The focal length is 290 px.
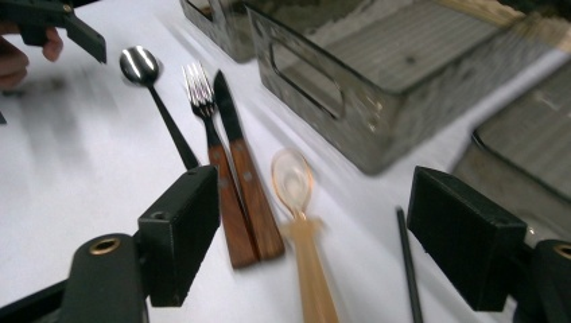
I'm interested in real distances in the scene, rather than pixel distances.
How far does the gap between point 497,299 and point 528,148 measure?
0.623ft

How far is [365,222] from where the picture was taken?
0.188m

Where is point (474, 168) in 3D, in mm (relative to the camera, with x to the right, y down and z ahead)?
(86, 3, 131)

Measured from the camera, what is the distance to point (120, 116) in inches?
10.88

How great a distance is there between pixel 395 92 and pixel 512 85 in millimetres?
174

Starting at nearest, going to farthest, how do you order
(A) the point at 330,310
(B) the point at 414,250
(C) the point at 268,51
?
1. (A) the point at 330,310
2. (B) the point at 414,250
3. (C) the point at 268,51

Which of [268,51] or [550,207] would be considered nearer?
[550,207]

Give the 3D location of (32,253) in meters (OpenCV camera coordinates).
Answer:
(-0.173, 0.063, 0.200)

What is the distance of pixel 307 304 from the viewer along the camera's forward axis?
151 mm

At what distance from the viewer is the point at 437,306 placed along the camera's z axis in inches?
6.13

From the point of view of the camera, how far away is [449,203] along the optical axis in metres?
0.079

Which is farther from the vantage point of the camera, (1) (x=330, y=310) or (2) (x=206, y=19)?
(2) (x=206, y=19)

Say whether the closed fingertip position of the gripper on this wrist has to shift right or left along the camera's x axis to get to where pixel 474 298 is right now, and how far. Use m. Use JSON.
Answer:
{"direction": "right", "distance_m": 0.038}

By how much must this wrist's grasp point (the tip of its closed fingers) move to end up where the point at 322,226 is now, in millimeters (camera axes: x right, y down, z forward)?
(16, 33, 77)

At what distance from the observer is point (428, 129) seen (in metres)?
0.208

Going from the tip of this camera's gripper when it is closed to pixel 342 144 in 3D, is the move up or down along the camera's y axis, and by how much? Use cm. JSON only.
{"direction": "up", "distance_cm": 2.1}

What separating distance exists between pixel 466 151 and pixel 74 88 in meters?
0.365

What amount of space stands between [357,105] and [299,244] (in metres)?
0.089

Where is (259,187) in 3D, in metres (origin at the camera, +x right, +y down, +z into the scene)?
(-0.017, 0.017, 0.200)

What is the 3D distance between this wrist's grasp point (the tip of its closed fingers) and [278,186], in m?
0.097

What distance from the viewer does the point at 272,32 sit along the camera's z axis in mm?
211

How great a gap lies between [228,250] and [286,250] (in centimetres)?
3.6

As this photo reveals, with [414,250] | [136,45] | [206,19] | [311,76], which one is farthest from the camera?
[136,45]

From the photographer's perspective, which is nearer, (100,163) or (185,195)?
(185,195)

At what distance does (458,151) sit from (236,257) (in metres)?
0.174

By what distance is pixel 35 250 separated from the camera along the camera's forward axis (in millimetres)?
201

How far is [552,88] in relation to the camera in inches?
9.38
